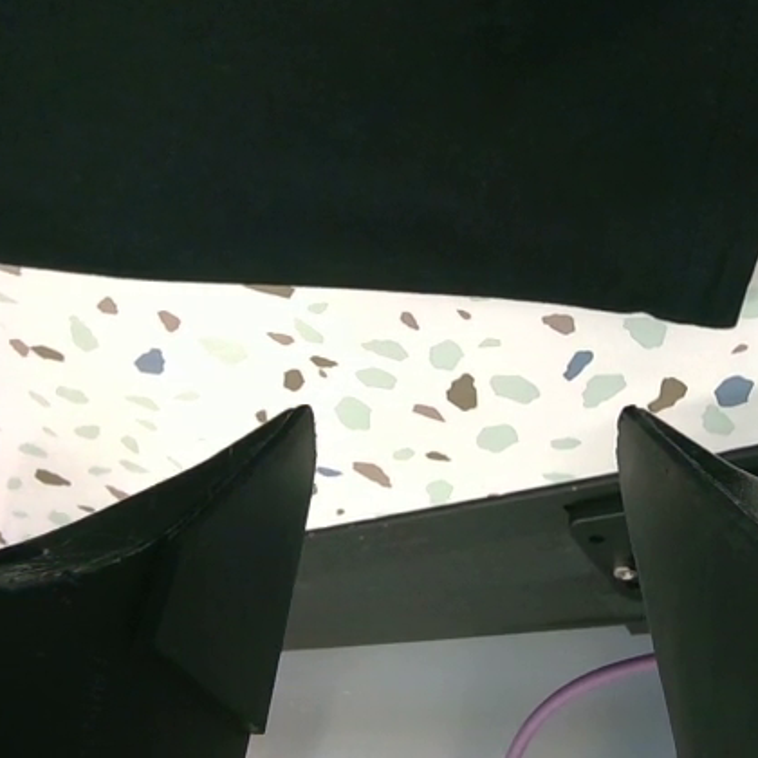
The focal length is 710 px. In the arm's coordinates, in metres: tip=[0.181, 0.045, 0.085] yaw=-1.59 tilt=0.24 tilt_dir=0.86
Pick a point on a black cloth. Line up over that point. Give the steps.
Black cloth: pixel (535, 98)
Going straight down, the gripper lands at: (515, 223)
Gap right in the picture ≈ 0.003 m
Gap up in the picture ≈ 0.038 m
Picture right, in the arm's axes = (cos(yaw), sin(yaw)) = (cos(-1.59), sin(-1.59)) = (-0.019, -1.000)
Picture up, in the arm's axes = (-sin(yaw), cos(yaw)) = (1.000, -0.019)
Move = gap right * picture right + gap up * picture up = 0.003 * (-0.019, -1.000) + 0.038 * (1.000, -0.019) = (0.038, -0.004) m
Target = tip + move = (0.181, 0.045) + (0.038, -0.004) = (0.219, 0.041) m
Distance to move = sqrt(0.038^2 + (-0.004)^2) = 0.038 m
Lined up before the move (within 0.02 m)? 0.038 >= 0.02, so no
